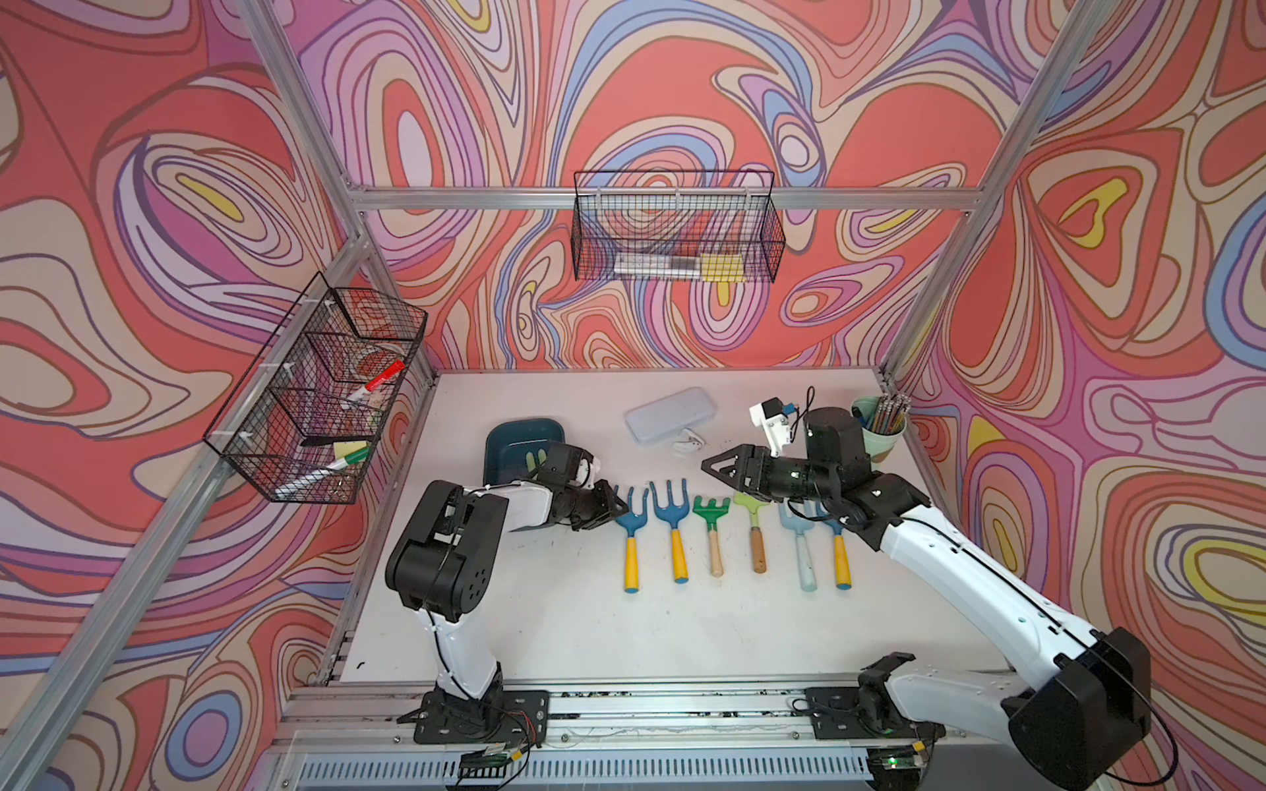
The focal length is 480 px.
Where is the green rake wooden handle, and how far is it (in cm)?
(712, 513), 97.2 cm
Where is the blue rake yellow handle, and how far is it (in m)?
(672, 514), 0.974 m
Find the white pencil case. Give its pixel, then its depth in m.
(671, 413), 1.121 m
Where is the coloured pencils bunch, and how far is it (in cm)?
(891, 407), 91.6 cm
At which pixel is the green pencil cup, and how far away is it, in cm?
(866, 403), 98.7 cm
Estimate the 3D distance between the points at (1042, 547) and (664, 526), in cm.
63.4
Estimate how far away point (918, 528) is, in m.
0.517
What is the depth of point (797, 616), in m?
0.856
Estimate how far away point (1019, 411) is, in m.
0.844
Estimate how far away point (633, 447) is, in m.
1.087
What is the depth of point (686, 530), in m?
0.949
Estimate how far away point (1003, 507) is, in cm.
89.1
